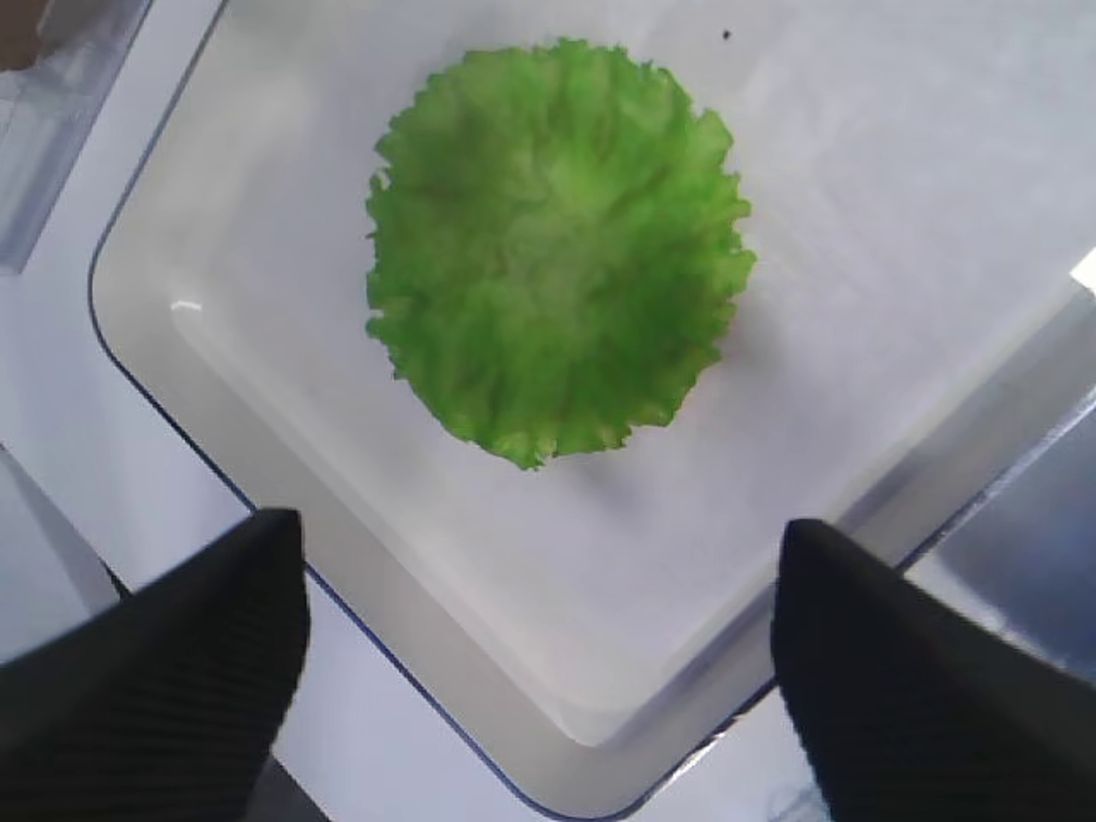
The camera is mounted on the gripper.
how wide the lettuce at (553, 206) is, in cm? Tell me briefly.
The real width of the lettuce at (553, 206) is roughly 11.2 centimetres.
